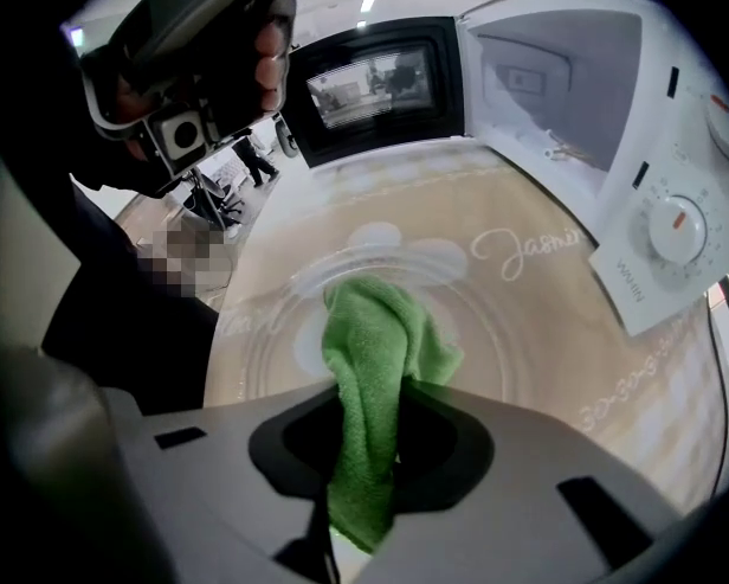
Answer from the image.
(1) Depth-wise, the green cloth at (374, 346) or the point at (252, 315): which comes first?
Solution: green cloth at (374, 346)
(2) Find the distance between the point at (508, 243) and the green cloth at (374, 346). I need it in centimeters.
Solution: 16.7
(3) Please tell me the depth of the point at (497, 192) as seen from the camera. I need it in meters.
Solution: 0.182
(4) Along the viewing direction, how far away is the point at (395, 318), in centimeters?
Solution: 10.0
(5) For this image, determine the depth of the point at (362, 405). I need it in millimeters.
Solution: 83
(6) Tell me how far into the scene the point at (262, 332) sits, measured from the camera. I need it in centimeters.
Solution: 19.8
